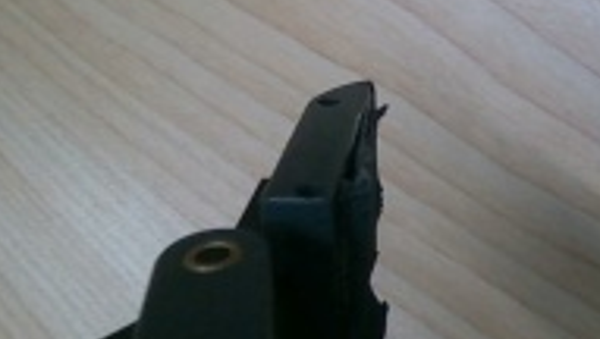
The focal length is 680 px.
Prompt: Out of the surface at column 523, row 61 and the surface at column 124, row 80, which is closer in?
Options: the surface at column 523, row 61 | the surface at column 124, row 80
Response: the surface at column 523, row 61

Prompt: Out of the surface at column 234, row 70 and the surface at column 419, row 334, which is closer in?
Options: the surface at column 419, row 334 | the surface at column 234, row 70
Response: the surface at column 419, row 334

Prompt: Out of the surface at column 485, row 246 and the surface at column 230, row 114, which is closer in?
Options: the surface at column 230, row 114 | the surface at column 485, row 246
Response: the surface at column 485, row 246

Prompt: What's the camera's distance to the surface at column 409, row 202?
Options: 14 cm | 25 cm
Response: 14 cm

Prompt: In three-dimensional space, how far apart are the surface at column 124, row 80 and the surface at column 419, row 334?
Options: 9 cm | 16 cm
Response: 9 cm

Prompt: Measure how far the surface at column 230, row 114 and the surface at column 234, row 70 are from each other.
Response: 1 cm

